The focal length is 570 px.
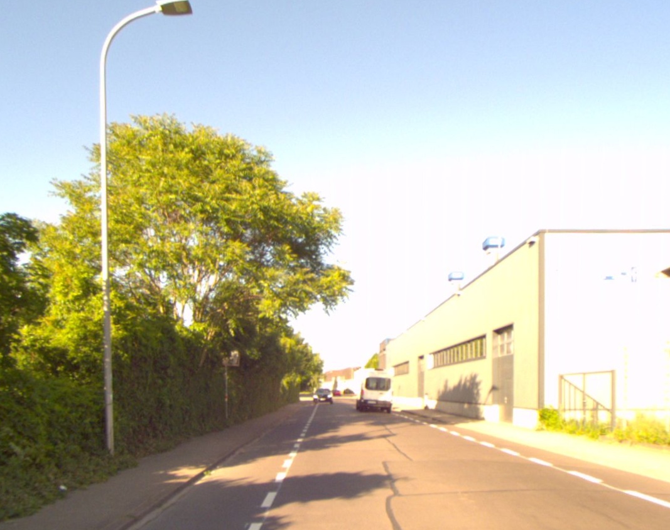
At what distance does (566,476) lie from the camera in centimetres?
929

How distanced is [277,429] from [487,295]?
12483mm

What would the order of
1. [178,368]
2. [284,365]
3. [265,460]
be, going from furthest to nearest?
[284,365]
[178,368]
[265,460]

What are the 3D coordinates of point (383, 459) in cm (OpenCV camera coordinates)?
(102, 409, 1159)

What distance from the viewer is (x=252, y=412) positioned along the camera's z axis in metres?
28.8

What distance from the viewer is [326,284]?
19.3m

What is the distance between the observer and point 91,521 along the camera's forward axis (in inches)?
254

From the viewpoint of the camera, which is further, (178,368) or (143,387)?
(178,368)

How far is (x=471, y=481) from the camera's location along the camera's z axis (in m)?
8.60

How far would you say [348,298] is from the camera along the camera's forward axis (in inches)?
692

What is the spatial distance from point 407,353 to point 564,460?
43940mm

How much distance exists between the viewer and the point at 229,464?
12.3 metres

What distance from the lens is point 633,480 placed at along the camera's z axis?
9441 mm

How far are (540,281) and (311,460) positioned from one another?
12875 mm

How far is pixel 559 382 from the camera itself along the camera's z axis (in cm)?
2062

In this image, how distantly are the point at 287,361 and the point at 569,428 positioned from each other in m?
19.1

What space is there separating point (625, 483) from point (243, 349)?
49.5 feet

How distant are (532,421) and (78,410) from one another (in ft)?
55.6

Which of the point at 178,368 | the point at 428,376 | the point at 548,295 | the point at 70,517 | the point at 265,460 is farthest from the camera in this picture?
the point at 428,376

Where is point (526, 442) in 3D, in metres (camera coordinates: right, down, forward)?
(5.62, 5.17, 16.23)

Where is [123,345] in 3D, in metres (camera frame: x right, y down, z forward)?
(-4.72, 1.77, 12.48)

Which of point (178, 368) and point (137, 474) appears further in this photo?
point (178, 368)

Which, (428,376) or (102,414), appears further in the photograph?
(428,376)
